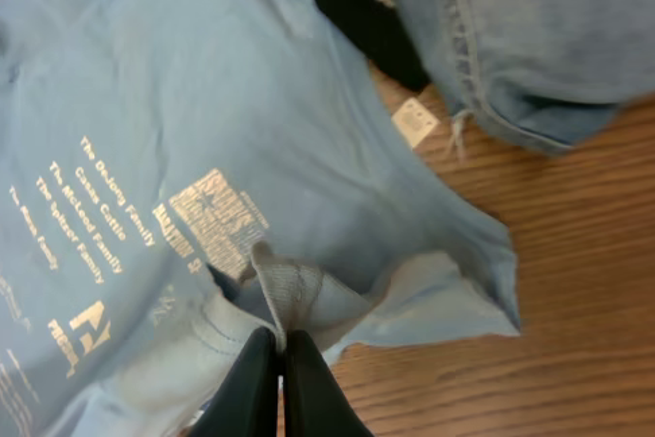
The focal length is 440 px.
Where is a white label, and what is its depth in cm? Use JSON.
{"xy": [415, 122], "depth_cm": 29.9}
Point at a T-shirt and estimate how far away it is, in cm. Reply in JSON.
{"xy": [170, 134], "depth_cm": 35.2}
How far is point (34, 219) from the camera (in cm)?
39.4
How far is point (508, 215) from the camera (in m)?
0.29
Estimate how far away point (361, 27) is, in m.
0.28
